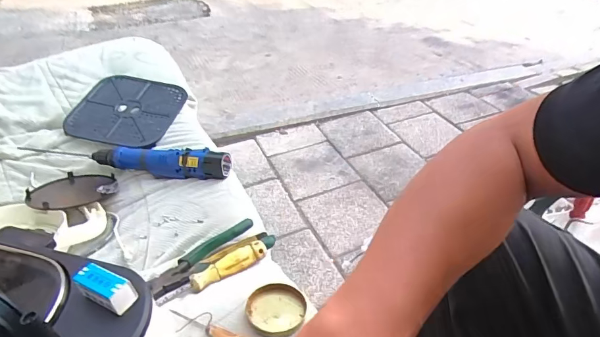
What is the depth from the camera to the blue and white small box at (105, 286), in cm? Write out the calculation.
Edge pixels: (77, 271), (133, 304)
Actual size parallel to the image plane ≈ 5.2 cm
Apparent size = sqrt((133 - 77)^2 + (304 - 271)^2) = 65 px
Focal length ≈ 400 px
Depth = focal length * actual size / apparent size = 400 * 5.2 / 65 = 32.0 cm
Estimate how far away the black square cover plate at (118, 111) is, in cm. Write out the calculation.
Edge pixels: (63, 127), (187, 95)
Actual size parallel to the image plane ≈ 28.8 cm
Apparent size = sqrt((187 - 63)^2 + (127 - 95)^2) = 128 px
Depth = focal length * actual size / apparent size = 400 * 28.8 / 128 = 90.0 cm
